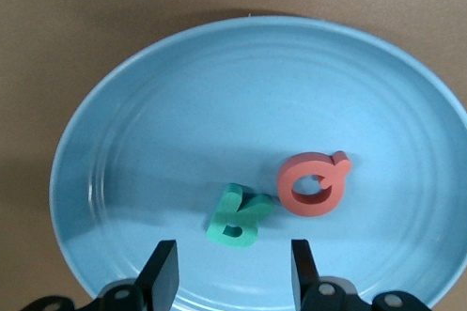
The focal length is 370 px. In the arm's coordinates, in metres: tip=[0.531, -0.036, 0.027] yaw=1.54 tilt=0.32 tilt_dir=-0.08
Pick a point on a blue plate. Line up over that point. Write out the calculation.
Blue plate: pixel (238, 113)
Spot straight below the gripper: (236, 227)
Error right in the image ≈ 0.002 m
Error up in the image ≈ 0.059 m
Image right, in the arm's axes = (cos(yaw), sin(yaw)) = (cos(1.54), sin(1.54)) = (0.031, 1.000)
Image up, in the arm's axes = (-sin(yaw), cos(yaw)) = (-1.000, 0.031)
Move = error right * image right + error up * image up = 0.002 * (0.031, 1.000) + 0.059 * (-1.000, 0.031) = (-0.059, 0.004) m
New position = tip + move = (0.531, -0.036) + (-0.059, 0.004) = (0.472, -0.032) m
Distance to move = sqrt((-0.059)^2 + 0.004^2) = 0.059 m
Lined up before the move (within 0.02 m)? 0.059 >= 0.02, so no
